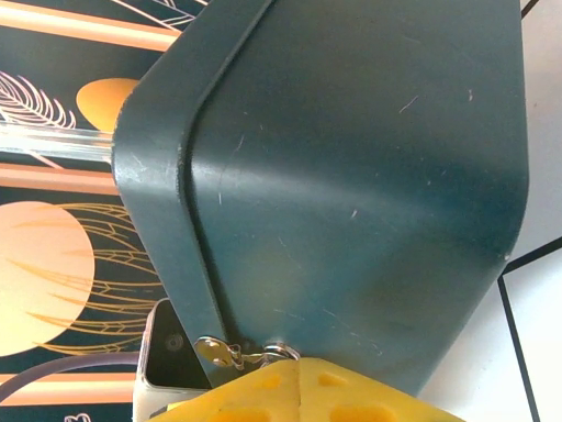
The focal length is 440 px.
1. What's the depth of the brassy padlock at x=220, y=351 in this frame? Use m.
0.106
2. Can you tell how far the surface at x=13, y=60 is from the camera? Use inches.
25.4
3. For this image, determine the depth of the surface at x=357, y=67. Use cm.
8.7
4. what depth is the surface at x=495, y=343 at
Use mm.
187
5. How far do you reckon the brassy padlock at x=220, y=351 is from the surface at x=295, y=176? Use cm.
5.6
